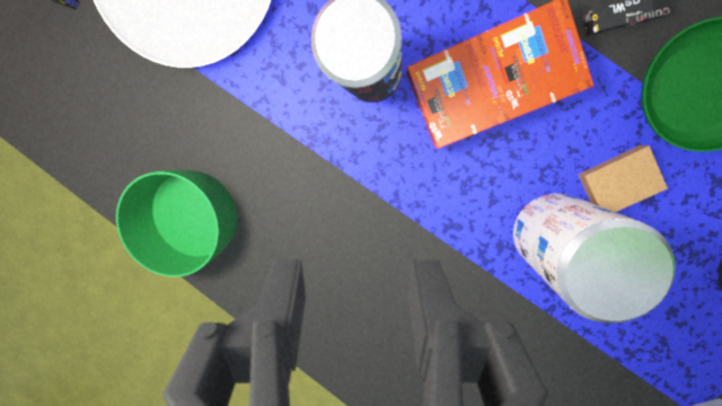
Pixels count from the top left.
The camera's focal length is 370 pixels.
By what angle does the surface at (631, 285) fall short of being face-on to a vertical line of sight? 0°
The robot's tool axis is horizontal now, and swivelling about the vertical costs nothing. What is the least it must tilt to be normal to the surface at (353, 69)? 90°
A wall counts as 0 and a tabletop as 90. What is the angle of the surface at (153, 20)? 90°
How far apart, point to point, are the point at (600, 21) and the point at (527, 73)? 7.6 cm
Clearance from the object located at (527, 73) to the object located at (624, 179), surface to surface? 7.0 cm
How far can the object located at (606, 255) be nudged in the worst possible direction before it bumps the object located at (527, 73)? 7.9 cm
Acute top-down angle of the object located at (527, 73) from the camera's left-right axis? 23°
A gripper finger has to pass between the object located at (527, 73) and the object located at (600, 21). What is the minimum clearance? 2.2 cm
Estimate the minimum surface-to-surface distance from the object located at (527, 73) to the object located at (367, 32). 0.4 cm
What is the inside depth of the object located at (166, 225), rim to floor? 4.5 cm
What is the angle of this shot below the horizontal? 77°
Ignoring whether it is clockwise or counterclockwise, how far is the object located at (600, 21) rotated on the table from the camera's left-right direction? 13°
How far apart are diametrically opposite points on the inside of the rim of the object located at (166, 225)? 9.7 cm
